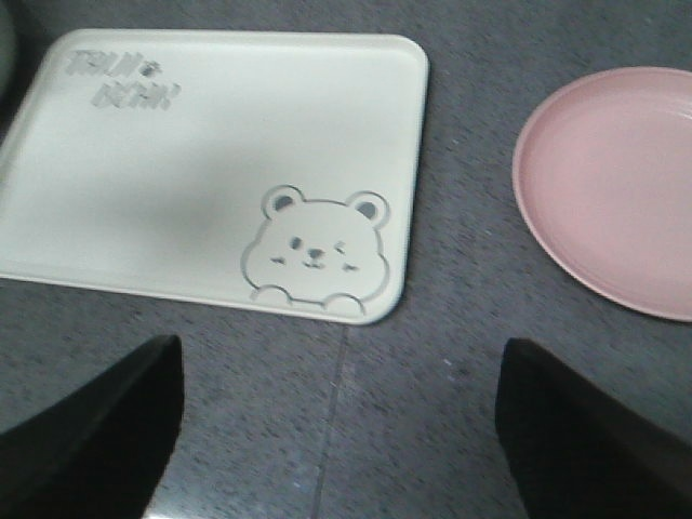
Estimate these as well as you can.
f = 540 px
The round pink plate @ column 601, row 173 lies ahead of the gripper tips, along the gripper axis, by 29.7 centimetres.
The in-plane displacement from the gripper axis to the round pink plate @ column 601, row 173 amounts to 19.7 centimetres right and 2.6 centimetres down.
